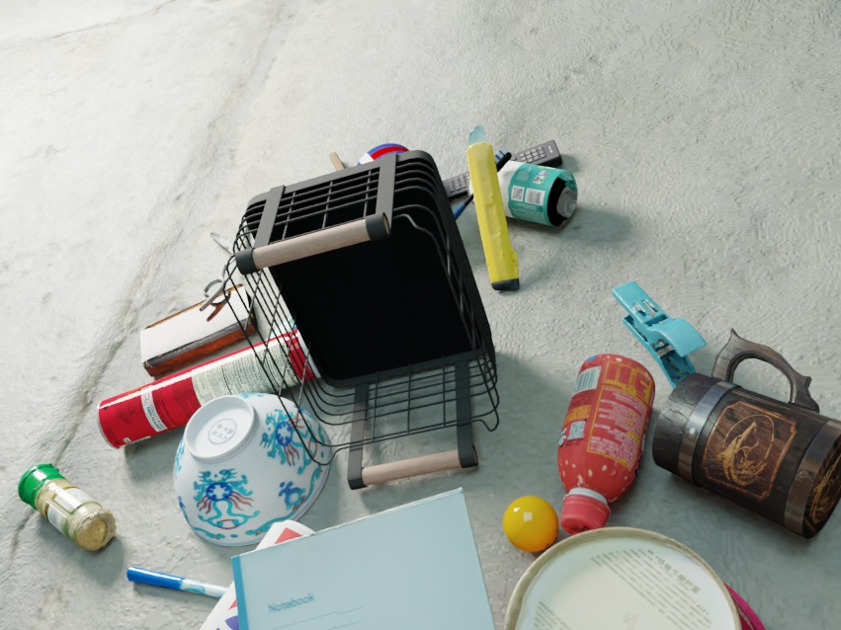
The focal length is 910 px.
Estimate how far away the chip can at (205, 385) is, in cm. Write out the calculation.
Opposite edges: (100, 429), (307, 354)
Physical size across the view: about 20.9 cm
Apparent size = sqrt((307 - 100)^2 + (429 - 354)^2) = 220 px
Distance from the camera = focal length * physical size / apparent size = 910 * 20.9 / 220 = 86.5 cm
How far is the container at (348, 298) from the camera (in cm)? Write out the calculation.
Opposite edges: (324, 174), (423, 476)
Physical size across the view: about 25.3 cm
Apparent size = sqrt((423 - 324)^2 + (476 - 174)^2) = 318 px
Distance from the camera = focal length * physical size / apparent size = 910 * 25.3 / 318 = 72.4 cm
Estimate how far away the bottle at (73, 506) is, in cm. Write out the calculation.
Opposite edges: (24, 472), (110, 542)
Physical size across the view: about 10.1 cm
Apparent size = sqrt((110 - 24)^2 + (542 - 472)^2) = 111 px
Distance from the camera = focal length * physical size / apparent size = 910 * 10.1 / 111 = 82.8 cm
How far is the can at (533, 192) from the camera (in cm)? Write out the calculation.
Opposite edges: (500, 192), (577, 192)
Physical size across the view: about 7.6 cm
Apparent size = 577 - 500 = 77 px
Distance from the camera = focal length * physical size / apparent size = 910 * 7.6 / 77 = 89.8 cm
